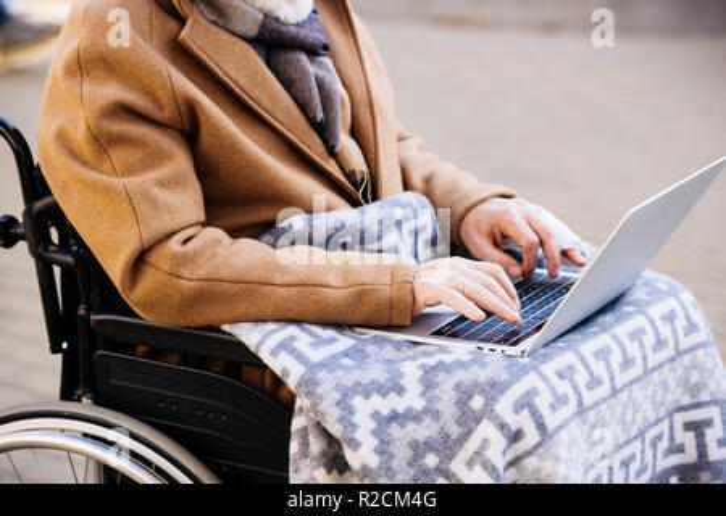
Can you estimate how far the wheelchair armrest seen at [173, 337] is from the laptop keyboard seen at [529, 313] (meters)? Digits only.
0.5
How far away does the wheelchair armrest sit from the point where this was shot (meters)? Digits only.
1.9
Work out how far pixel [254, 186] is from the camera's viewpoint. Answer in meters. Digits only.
1.9
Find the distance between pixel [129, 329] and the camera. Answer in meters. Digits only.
1.9
